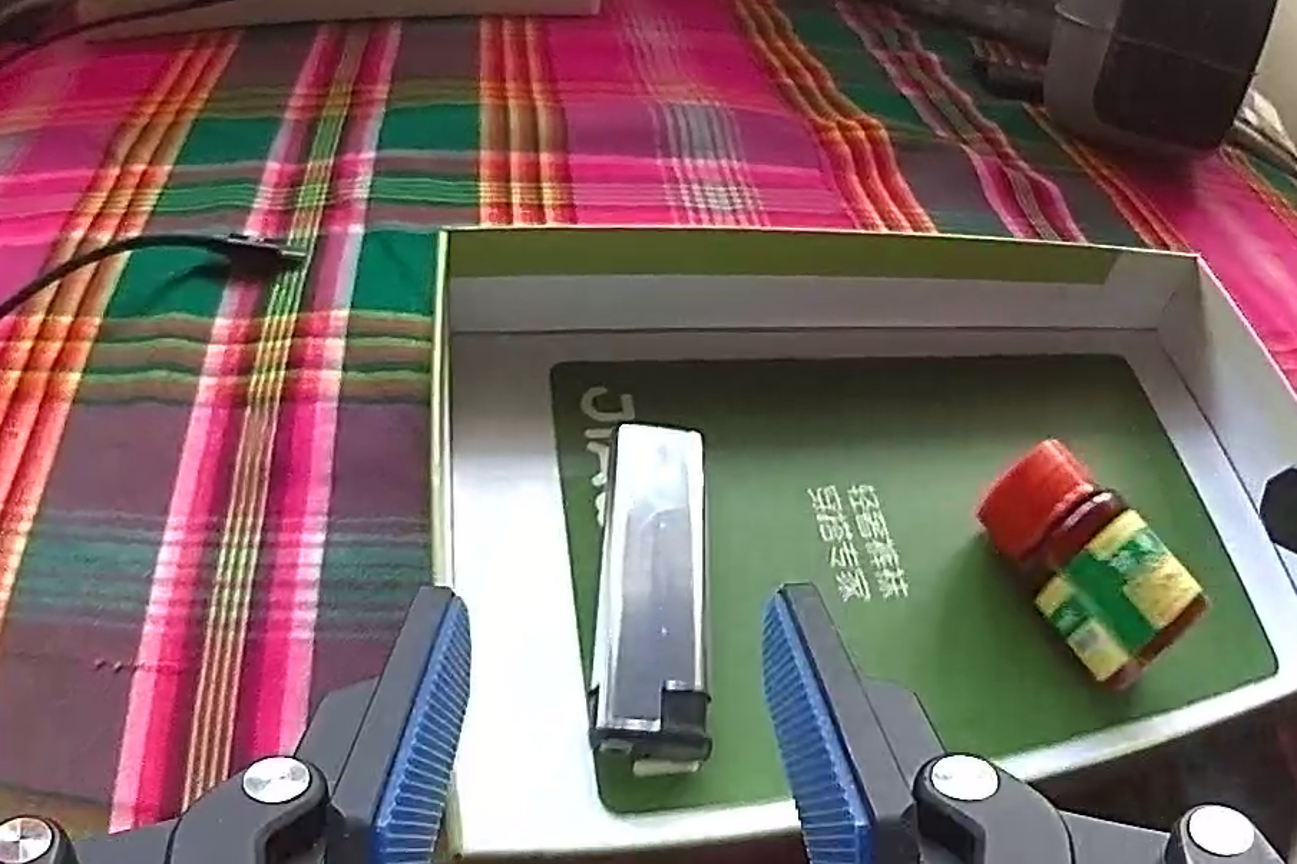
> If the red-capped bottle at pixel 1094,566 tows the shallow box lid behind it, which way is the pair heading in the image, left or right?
right
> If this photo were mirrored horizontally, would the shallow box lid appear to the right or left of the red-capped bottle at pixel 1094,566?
right
